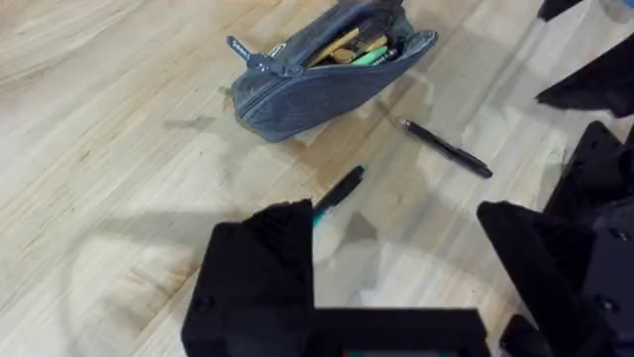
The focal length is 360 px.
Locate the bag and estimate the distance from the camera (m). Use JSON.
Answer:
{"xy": [327, 73], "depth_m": 0.324}

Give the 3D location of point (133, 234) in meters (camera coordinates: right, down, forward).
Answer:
(-0.166, 0.048, 0.331)

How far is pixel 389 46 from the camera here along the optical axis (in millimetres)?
425

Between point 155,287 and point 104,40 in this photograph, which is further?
point 104,40

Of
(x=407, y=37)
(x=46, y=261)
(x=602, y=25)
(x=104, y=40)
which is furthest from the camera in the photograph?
(x=602, y=25)

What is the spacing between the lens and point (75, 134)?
33.3 centimetres

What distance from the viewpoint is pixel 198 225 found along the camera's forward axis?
349 millimetres

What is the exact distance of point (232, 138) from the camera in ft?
1.232

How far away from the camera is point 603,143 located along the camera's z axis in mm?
527

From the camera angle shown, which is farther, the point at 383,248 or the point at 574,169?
the point at 574,169

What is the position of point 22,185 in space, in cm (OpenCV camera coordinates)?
(-25.3, 0.3, 31.3)

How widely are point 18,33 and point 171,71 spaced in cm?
13.6

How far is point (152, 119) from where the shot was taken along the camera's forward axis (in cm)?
35.5

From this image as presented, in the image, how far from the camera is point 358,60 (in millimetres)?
401

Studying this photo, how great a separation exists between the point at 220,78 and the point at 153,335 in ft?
0.845

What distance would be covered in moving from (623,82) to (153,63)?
1.278 feet

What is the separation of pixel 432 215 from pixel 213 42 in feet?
1.038

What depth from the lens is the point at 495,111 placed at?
49.0cm
